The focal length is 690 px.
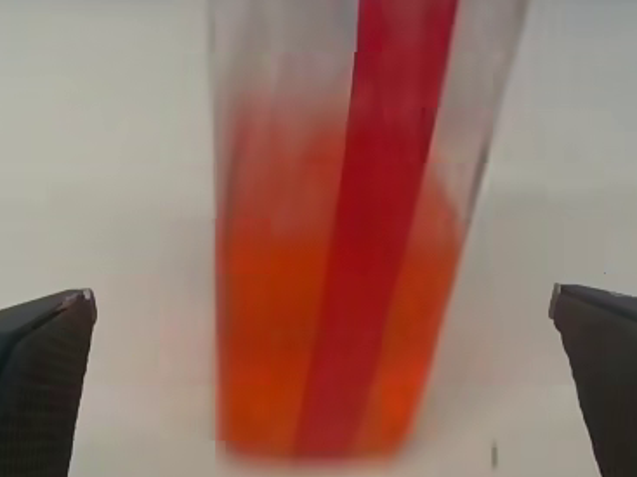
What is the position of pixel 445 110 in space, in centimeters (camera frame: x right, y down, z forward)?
(1.8, -1.8, 9.8)

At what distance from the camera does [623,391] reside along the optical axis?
8.7cm

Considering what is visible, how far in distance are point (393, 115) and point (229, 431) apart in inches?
2.90

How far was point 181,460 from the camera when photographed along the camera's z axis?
138 millimetres

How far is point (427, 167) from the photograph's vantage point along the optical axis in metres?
0.102

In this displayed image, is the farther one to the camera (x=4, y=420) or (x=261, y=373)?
(x=261, y=373)

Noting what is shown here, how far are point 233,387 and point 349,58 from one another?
66 millimetres

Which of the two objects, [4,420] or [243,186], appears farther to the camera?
[243,186]

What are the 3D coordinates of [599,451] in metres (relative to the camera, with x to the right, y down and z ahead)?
(0.038, 0.029, 0.094)

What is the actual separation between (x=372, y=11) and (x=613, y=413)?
60 millimetres

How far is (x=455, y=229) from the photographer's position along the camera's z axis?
111 mm

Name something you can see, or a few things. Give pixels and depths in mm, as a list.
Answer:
- drink [325, 333]: 119 mm

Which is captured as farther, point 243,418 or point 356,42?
point 243,418

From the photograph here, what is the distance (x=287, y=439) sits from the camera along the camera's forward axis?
13.5 cm

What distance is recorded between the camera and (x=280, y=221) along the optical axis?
106mm

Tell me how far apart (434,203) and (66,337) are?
5.7cm

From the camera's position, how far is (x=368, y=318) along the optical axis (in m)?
0.118

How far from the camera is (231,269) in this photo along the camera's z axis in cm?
11.3
